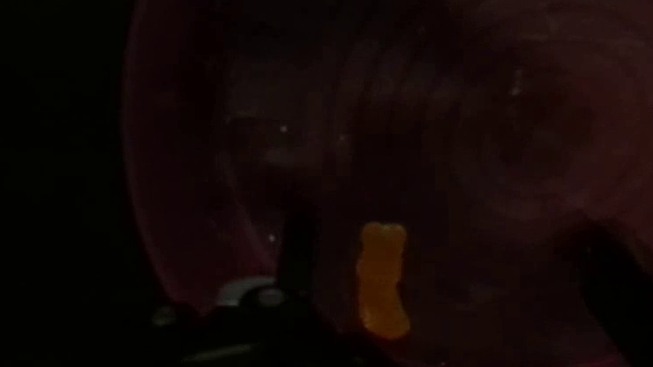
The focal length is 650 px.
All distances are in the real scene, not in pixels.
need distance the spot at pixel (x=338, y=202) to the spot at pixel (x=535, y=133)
About 5.0 centimeters.
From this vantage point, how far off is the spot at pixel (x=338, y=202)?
About 15.9 centimeters.
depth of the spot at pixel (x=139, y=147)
About 15.1 centimeters.
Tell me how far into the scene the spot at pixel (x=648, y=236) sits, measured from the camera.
About 16.6 centimeters.
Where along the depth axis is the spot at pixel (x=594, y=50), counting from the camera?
About 14.6 centimeters.
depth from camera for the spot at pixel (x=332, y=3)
About 14.0 centimeters.
